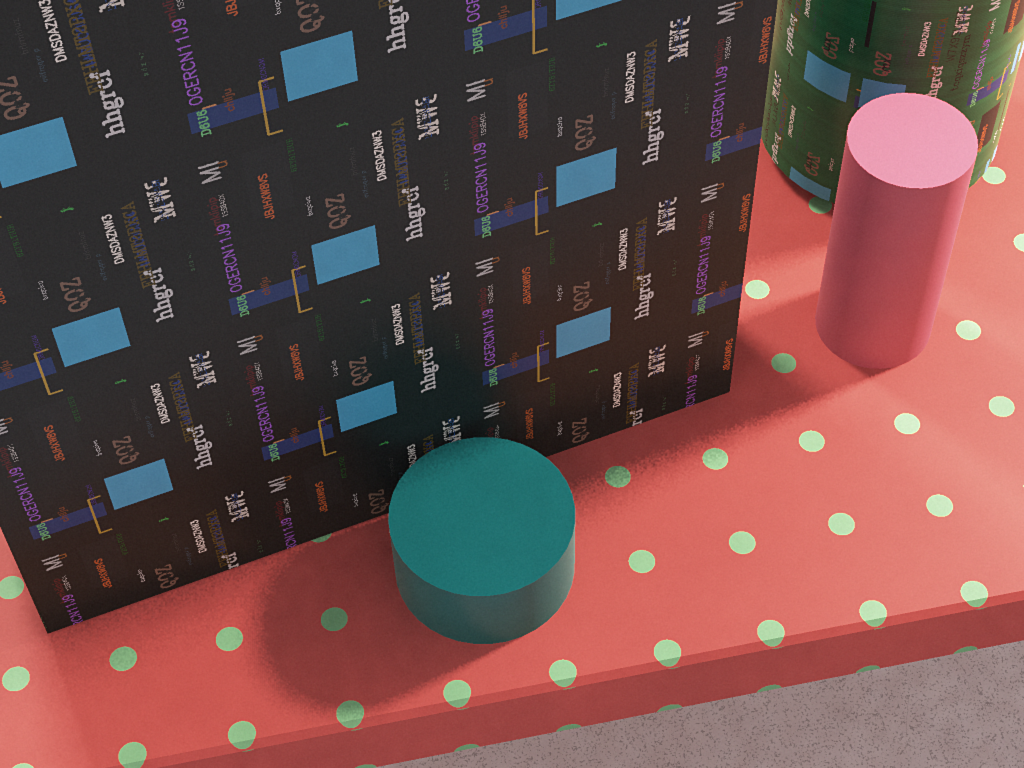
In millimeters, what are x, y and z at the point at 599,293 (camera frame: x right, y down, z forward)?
(24, -25, 525)

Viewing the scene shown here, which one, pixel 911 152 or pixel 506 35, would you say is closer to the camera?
pixel 506 35

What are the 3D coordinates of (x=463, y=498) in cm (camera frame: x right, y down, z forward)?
(-1.4, 3.2, 53.9)

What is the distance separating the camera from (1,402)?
1.518 feet

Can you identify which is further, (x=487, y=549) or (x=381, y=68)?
(x=487, y=549)

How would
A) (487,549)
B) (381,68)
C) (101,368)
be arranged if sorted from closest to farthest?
(381,68)
(101,368)
(487,549)

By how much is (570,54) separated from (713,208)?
0.08 meters

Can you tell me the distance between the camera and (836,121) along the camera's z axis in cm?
60.0

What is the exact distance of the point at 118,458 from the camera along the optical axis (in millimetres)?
497

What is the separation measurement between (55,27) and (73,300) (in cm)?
8.2

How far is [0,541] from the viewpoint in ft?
1.85

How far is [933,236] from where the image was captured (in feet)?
1.80

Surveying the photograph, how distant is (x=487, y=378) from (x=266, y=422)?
0.06 meters

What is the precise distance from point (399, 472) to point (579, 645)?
0.233ft

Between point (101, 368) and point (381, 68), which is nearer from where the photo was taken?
point (381, 68)

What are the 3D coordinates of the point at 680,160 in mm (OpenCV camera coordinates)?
(43, -57, 494)

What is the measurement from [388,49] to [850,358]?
22.6cm

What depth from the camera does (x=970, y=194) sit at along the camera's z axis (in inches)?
25.08

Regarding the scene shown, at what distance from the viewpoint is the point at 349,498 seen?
1.816ft

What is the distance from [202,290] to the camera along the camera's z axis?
46.0 centimetres

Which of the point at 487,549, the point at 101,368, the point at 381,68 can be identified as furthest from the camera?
the point at 487,549

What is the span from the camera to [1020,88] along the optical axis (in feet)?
2.18

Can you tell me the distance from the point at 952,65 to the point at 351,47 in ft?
0.75
